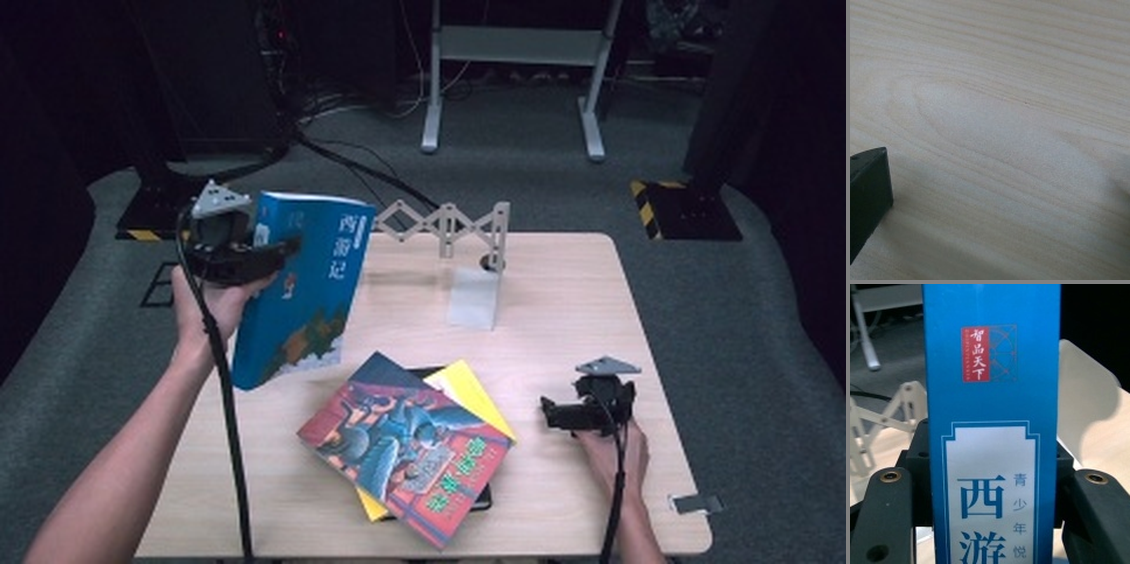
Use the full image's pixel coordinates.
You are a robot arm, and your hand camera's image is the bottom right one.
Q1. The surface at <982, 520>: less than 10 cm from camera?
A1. Yes

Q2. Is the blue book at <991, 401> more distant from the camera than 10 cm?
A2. No

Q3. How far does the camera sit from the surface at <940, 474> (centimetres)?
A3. 6.7 cm

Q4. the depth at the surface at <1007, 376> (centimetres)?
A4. 6.4 cm

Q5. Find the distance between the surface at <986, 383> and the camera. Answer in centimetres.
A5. 6.4 cm

